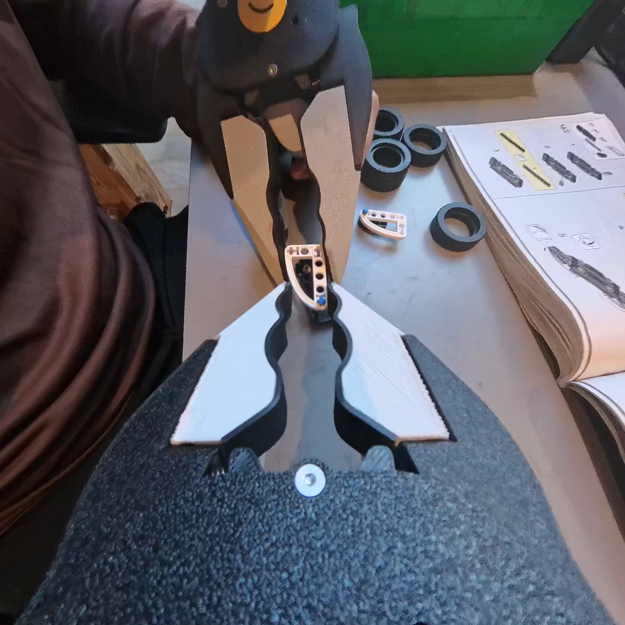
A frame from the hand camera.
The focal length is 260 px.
**As seen in the photo, which lies farther from the camera: the point at (44, 545) or the point at (176, 207)?**
The point at (176, 207).

**As seen in the photo, which lies farther from the camera: the point at (27, 552) or the point at (486, 488)?**
The point at (27, 552).

**Where along the depth axis is the point at (72, 182), counting from the camera (inches)?**
8.3 in.

**Guess how far the point at (249, 250) is from the lens. (Unit: inches)**
8.7 in.

**How far is the point at (96, 380) from the point at (27, 552) (inches)?**
5.3 in.

**Could you work out the distance between the point at (176, 207) and the point at (249, 250) (inches)?**
40.3 in.

**The point at (96, 380) — depth (inches)?**
8.2 in.

